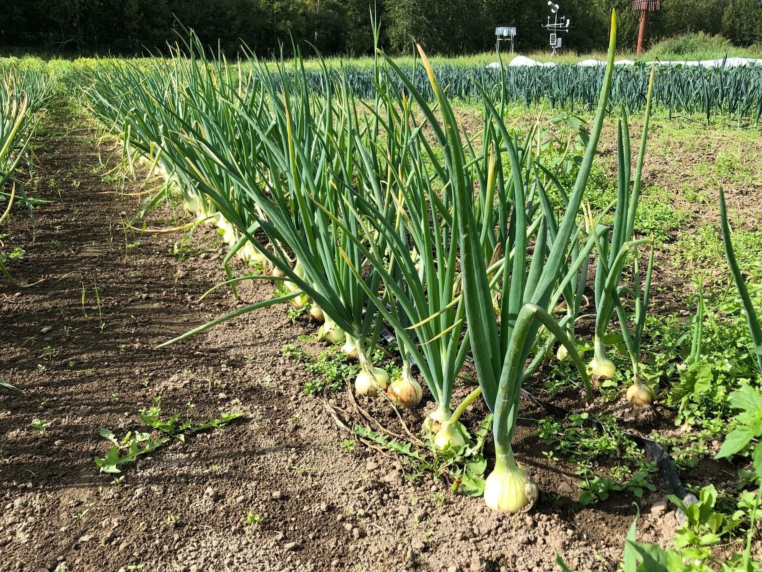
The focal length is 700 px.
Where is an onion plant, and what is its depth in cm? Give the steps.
Pixel: (512, 280)
Edge pixels: (485, 97), (516, 510)
Apparent size = sqrt((516 - 485)**2 + (510 - 97)**2) = 414 px
True size ~ 65.5 cm
Distance = focal length * true size / apparent size = 700 * 65.5 / 414 = 110.7 cm
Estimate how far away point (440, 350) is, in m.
1.303
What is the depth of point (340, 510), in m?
1.262
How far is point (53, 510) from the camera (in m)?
1.251
